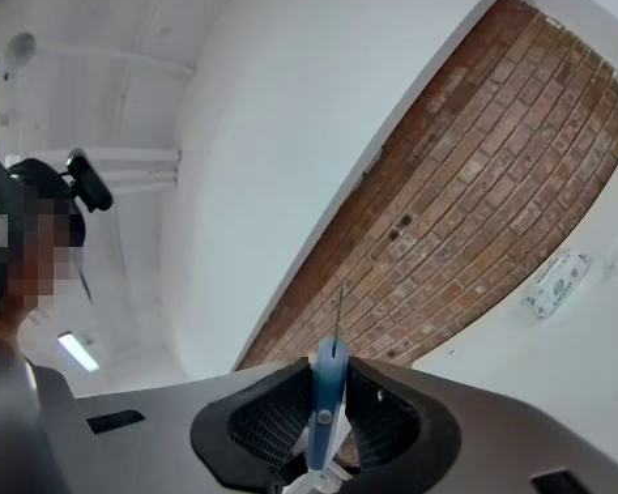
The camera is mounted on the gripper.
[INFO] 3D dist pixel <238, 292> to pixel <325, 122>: 0.954 m.
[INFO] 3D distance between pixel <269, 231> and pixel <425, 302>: 0.686 m.
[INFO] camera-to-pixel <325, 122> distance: 0.612 m.
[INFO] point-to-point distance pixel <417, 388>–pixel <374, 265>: 0.696 m.
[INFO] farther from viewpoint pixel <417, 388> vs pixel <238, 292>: Pixel <238, 292>.
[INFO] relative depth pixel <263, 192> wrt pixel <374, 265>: 0.113 m.
